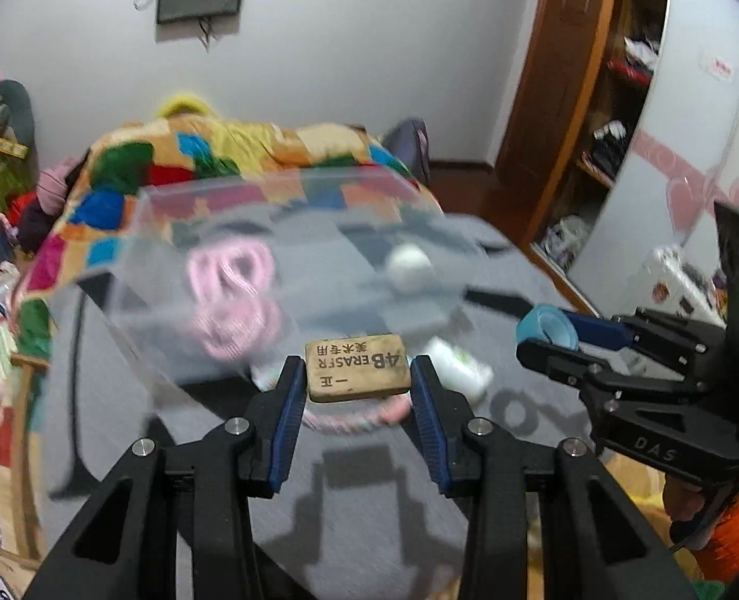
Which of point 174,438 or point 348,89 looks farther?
point 348,89

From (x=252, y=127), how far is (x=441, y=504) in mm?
912

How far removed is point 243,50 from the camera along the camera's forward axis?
1119 millimetres

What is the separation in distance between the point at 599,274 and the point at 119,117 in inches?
92.70

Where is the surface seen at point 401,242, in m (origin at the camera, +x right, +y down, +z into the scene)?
(0.036, -0.064, 0.357)

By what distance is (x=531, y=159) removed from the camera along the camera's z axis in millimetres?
1934

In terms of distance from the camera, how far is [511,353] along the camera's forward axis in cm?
26.3

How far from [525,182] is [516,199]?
14.4 centimetres

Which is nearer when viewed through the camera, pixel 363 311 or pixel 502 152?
pixel 363 311

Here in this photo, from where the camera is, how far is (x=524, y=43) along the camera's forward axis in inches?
61.49

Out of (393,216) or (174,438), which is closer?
(174,438)

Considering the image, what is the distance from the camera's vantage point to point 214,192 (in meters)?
0.254

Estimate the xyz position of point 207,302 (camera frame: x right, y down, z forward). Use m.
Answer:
(-0.086, 0.002, 0.156)

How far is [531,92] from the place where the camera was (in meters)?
1.715

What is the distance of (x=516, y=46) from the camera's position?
162.3cm

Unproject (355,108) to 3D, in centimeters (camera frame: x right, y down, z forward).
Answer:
(-7.6, -110.0, 162.6)

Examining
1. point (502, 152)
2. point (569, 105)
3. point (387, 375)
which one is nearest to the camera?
point (387, 375)

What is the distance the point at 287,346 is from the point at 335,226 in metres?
0.176

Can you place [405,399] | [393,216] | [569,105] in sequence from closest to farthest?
[405,399], [393,216], [569,105]

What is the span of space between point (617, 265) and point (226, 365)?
1416 mm

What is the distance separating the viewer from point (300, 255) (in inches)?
12.34

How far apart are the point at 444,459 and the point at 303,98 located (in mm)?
1813

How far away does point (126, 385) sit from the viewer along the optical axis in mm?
177
